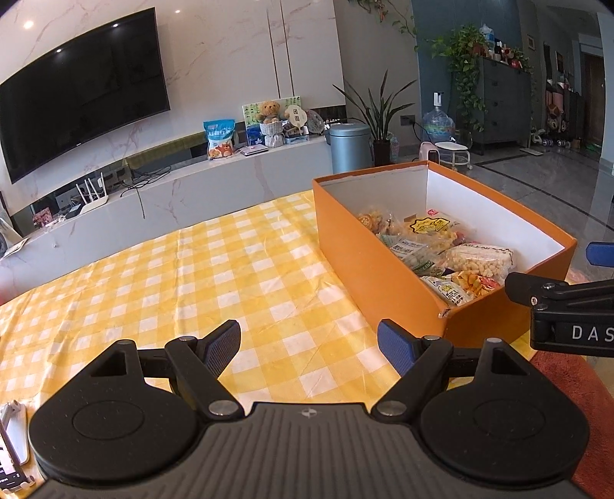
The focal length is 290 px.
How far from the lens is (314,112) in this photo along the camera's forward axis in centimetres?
179.2

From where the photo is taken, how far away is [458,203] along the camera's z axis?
405 millimetres

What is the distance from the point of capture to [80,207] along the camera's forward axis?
1343mm

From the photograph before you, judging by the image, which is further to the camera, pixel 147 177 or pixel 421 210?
pixel 147 177

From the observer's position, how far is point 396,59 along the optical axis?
182.0 centimetres

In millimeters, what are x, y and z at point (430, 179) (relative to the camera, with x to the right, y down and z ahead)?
(213, -134, 454)

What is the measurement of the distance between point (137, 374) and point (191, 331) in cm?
29.7

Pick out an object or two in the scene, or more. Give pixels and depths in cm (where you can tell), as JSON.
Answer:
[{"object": "phone", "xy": [5, 462]}, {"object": "yellow checked cloth", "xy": [184, 276], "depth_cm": 44.4}, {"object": "orange box", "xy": [368, 261], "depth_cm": 27.3}]

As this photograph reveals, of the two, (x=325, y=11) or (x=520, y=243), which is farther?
(x=325, y=11)

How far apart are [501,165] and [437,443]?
2.660 m

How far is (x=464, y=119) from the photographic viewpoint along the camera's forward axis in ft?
7.098

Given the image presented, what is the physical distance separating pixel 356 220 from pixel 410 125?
232.9 cm

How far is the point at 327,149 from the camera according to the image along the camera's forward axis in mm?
1710

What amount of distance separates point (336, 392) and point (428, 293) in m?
0.136

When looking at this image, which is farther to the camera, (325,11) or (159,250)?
(325,11)

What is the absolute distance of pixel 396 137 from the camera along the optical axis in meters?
2.181

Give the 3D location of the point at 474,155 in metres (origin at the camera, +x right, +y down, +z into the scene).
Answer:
(1.529, -0.936, 2.208)

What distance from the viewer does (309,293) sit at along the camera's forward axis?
0.376m
